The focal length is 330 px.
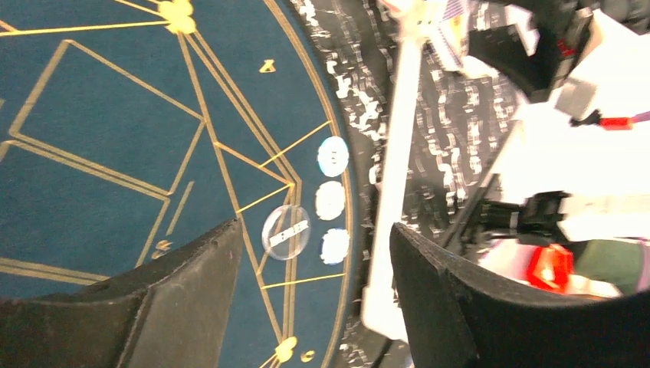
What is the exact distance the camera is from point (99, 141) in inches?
7.77

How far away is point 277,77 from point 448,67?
0.597 ft

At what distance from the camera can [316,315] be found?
0.344m

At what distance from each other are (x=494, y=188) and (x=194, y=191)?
62.8 cm

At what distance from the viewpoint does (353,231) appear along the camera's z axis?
0.377 meters

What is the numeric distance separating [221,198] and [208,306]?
163 mm

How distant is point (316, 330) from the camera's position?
1.135ft

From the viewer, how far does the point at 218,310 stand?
0.113 meters

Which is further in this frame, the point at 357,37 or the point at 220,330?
the point at 357,37

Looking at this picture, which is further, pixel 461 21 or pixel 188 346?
pixel 461 21

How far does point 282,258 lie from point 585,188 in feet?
2.820

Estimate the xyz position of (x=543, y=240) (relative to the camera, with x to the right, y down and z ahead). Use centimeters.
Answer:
(38.1, 9.0, 55.7)

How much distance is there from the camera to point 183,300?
0.278ft

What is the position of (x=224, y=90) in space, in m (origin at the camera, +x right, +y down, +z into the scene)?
(-0.071, -0.073, 0.252)

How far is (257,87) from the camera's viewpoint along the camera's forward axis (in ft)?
0.889

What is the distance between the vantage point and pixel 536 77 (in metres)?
0.317

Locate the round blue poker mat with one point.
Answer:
(115, 138)

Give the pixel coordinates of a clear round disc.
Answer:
(286, 231)
